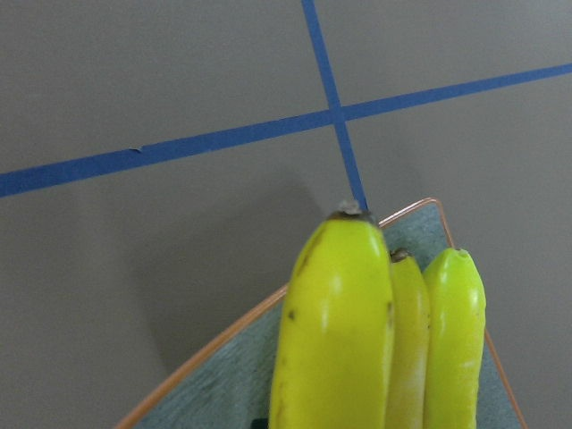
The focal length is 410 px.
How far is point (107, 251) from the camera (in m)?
0.202
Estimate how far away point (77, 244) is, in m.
0.196
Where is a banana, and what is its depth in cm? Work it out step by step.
Location: (331, 379)
Endpoints: (281, 315), (392, 327)
Size in pixels = √((392 − 281)² + (327 − 315)²) = 112 px
Actual size ≈ 3.3 cm
Distance from the camera = focal length × actual size ÷ size in pixels = 410 × 3.3 ÷ 112 = 12.1 cm
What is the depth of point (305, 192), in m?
0.263
